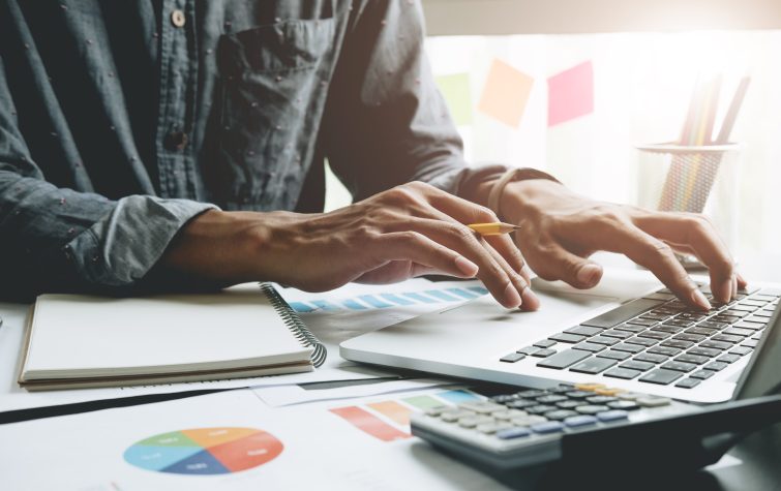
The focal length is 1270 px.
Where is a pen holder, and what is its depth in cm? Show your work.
Pixel: (692, 184)
Endpoints: (637, 149), (738, 217)
Apparent span = √((738 - 637)² + (217 - 149)²) = 122 px
Actual span ≈ 10.9 cm
Distance from the camera = focal length · actual span / apparent span = 1270 · 10.9 / 122 = 113.5 cm
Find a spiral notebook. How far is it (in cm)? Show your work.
Pixel: (163, 339)
Endpoints: (27, 345), (310, 333)
Apparent span = √((310 - 27)² + (345 - 333)²) = 283 px
Actual span ≈ 16.8 cm
Distance from the camera = focal length · actual span / apparent span = 1270 · 16.8 / 283 = 75.4 cm
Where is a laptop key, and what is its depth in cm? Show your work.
Pixel: (623, 313)
Endpoints: (582, 325), (662, 301)
Apparent span = √((662 - 582)² + (325 - 301)²) = 84 px
Actual span ≈ 5.3 cm
Distance from the camera = focal length · actual span / apparent span = 1270 · 5.3 / 84 = 80.1 cm
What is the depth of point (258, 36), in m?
1.146
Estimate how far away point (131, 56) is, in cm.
107.7
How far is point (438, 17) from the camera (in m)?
1.319
